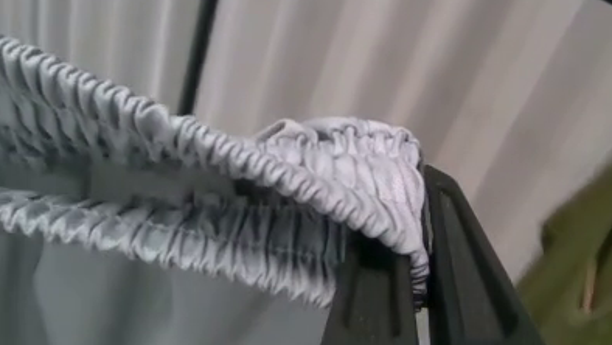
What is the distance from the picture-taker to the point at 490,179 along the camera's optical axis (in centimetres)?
116.0

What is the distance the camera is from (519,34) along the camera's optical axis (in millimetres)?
1025

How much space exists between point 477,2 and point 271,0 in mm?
554

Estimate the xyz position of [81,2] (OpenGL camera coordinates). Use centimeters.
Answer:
(-71.4, 54.6, -172.5)

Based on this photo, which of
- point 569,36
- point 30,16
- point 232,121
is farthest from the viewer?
point 30,16

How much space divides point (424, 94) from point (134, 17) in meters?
0.946

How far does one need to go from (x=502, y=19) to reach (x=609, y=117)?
303 mm

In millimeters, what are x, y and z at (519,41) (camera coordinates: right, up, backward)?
(454, 280, -1029)

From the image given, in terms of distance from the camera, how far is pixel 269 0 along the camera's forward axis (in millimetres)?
1361

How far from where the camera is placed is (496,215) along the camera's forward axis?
1176 mm

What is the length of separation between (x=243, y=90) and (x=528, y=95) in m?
0.817

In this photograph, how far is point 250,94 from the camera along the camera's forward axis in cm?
150.9

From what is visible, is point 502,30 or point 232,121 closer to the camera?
point 502,30

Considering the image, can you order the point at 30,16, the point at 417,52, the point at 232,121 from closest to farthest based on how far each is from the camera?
the point at 417,52 → the point at 232,121 → the point at 30,16

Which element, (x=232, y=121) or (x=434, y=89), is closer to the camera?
(x=434, y=89)

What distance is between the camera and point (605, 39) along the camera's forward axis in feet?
3.040

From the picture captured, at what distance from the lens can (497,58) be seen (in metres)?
1.067

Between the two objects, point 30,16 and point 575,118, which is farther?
point 30,16

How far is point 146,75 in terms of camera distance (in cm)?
165.2

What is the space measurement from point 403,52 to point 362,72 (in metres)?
0.125

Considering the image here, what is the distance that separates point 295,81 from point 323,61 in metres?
0.111

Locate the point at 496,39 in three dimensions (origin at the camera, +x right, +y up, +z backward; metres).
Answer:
(0.413, 0.289, -1.058)

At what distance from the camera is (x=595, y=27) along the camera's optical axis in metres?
0.930
